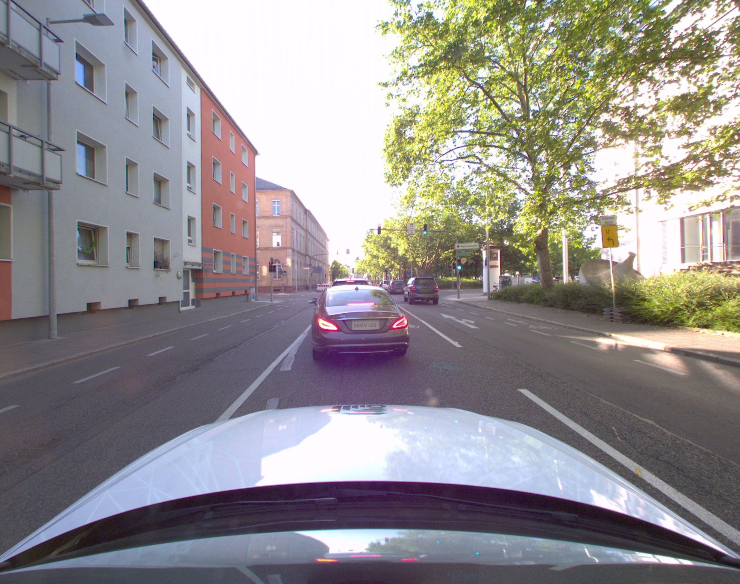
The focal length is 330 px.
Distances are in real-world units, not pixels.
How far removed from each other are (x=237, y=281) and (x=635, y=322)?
70.1 ft

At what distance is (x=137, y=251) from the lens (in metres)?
12.5

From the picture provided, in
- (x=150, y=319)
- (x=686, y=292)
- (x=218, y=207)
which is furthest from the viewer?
(x=218, y=207)

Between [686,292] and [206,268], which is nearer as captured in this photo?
[686,292]

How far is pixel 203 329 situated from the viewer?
36.7ft

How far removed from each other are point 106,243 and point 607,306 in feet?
57.3

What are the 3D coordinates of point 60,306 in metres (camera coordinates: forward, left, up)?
(9.17, 8.90, -0.42)

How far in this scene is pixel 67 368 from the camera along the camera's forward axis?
6.26 metres

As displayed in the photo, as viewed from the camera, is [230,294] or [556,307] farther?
[230,294]

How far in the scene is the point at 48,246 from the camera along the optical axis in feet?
28.6

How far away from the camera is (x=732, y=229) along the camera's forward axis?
2114 cm

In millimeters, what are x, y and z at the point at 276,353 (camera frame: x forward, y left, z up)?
(7275, 2087, -1317)

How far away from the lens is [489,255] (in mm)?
28405

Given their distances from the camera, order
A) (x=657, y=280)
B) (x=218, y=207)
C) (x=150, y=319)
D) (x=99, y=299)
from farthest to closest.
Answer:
(x=218, y=207), (x=150, y=319), (x=657, y=280), (x=99, y=299)

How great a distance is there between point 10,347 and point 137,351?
3027 millimetres

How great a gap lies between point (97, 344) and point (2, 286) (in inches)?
94.3

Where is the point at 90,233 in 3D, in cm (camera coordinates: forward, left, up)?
(1074, 946, 196)

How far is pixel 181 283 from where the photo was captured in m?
15.6

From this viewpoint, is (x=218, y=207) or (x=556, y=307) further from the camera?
(x=218, y=207)

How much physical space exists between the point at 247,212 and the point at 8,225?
709 inches

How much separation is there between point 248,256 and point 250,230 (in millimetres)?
2171

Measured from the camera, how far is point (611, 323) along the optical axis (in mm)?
11075

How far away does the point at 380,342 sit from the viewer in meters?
5.83
